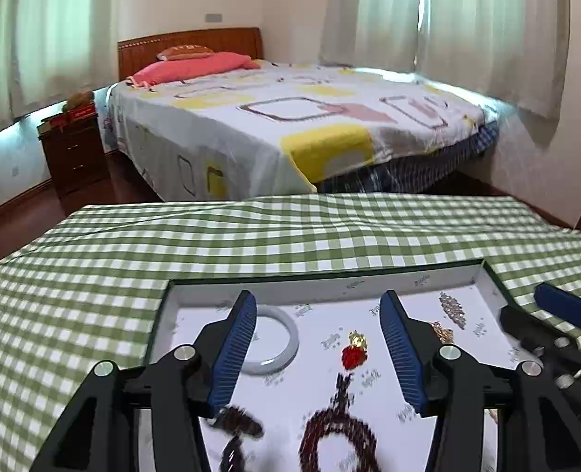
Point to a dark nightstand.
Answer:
(74, 149)

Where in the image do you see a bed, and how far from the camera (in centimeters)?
(295,126), 52.2 centimeters

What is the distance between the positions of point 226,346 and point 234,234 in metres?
0.29

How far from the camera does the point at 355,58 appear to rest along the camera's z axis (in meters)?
1.60

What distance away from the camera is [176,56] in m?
1.64

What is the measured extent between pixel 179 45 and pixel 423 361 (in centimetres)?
256.8

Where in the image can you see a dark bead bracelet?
(340, 461)

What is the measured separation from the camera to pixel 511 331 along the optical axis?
11.6 cm

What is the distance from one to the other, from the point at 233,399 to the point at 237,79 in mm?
1441

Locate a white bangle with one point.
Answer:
[288,336]

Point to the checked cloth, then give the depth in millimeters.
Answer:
[86,280], 292 millimeters

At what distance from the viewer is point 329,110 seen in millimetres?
646

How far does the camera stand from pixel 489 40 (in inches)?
36.93

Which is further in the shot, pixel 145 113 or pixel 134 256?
pixel 145 113

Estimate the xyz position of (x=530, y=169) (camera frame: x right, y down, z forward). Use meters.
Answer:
(1.317, -0.364, 1.149)

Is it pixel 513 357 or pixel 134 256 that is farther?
pixel 134 256

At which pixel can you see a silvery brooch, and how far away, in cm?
[453, 310], 25.1 cm

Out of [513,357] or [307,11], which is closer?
[513,357]

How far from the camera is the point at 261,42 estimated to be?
2.32m

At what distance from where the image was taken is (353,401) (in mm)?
190

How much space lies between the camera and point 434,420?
16.7cm

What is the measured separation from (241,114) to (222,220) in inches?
12.65

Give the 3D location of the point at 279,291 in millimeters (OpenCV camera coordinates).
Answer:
(-10, 51, 262)
